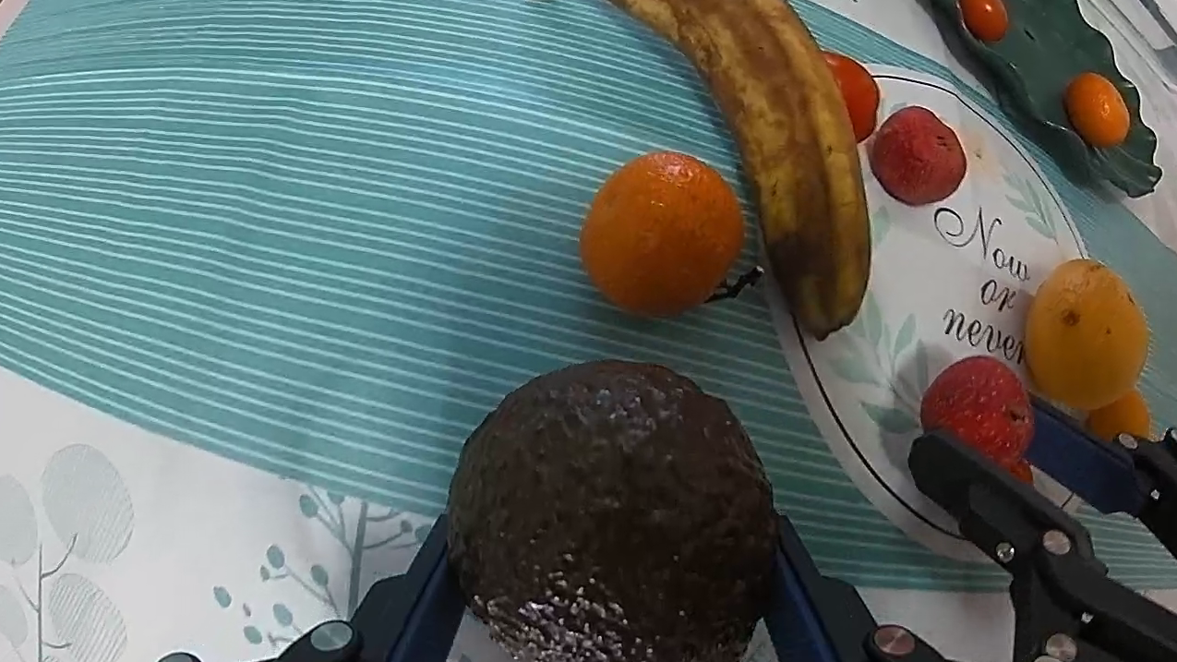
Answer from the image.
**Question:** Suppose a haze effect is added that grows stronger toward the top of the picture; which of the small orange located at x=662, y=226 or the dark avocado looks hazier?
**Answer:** the small orange

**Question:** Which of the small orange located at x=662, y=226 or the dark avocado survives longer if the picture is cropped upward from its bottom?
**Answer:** the small orange

